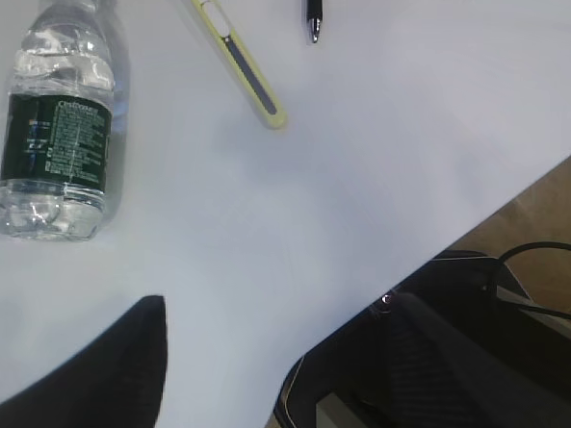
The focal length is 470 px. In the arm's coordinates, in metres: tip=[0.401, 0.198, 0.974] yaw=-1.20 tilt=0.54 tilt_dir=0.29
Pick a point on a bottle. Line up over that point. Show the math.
Bottle: pixel (50, 199)
Where the gripper would land: (257, 302)
Gap right in the image ≈ -0.120 m
Gap up in the image ≈ 0.058 m
Image right, in the arm's axes = (cos(yaw), sin(yaw)) = (cos(-1.20), sin(-1.20)) = (0.362, -0.932)
Image up, in the arm's axes = (-sin(yaw), cos(yaw)) = (0.932, 0.362)
Move = gap right · image right + gap up · image up = -0.120 · (0.362, -0.932) + 0.058 · (0.932, 0.362) = (0.011, 0.133) m
Goal = tip + move = (0.401, 0.198) + (0.011, 0.133) = (0.412, 0.331) m
Length of the move = √(0.011² + 0.133²) = 0.133 m
Already lined up (within 0.02 m)? 0.133 ≥ 0.02, so no
